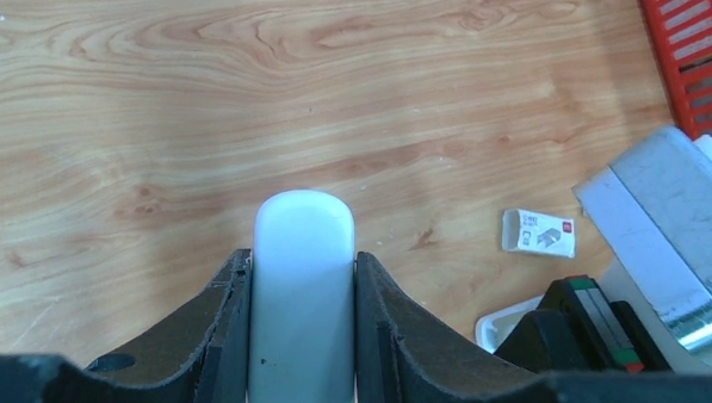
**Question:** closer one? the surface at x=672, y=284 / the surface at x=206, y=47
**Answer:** The surface at x=672, y=284.

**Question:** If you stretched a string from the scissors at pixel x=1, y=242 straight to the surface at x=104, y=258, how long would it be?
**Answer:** I can't tell, because I don't see any scissors.

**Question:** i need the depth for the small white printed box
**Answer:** 15.7 inches.

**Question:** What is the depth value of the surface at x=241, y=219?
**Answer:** 12.7 inches.

